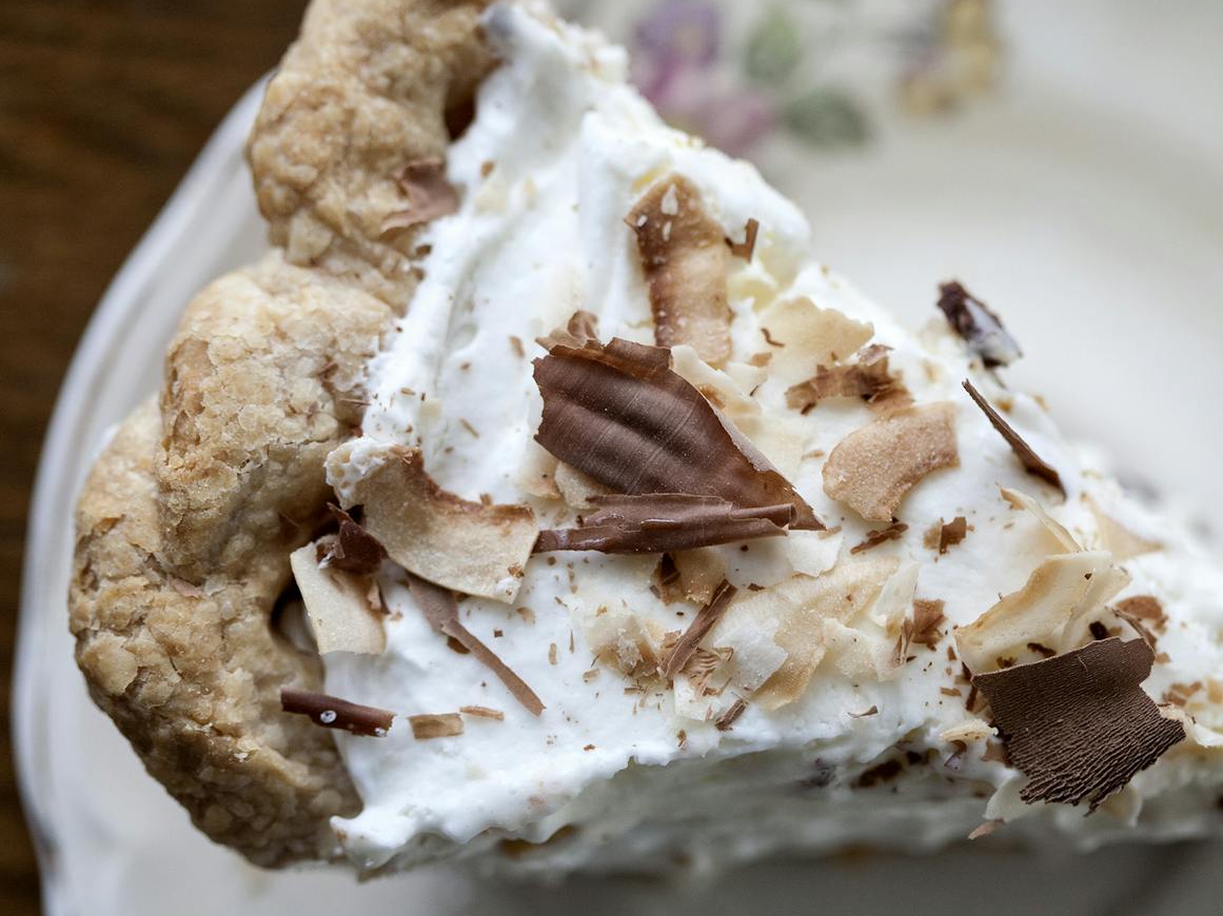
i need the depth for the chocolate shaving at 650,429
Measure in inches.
6.4 in.
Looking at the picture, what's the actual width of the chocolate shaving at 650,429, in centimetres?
Looks like 1.3 cm.
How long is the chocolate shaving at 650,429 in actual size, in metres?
Roughly 0.030 m.
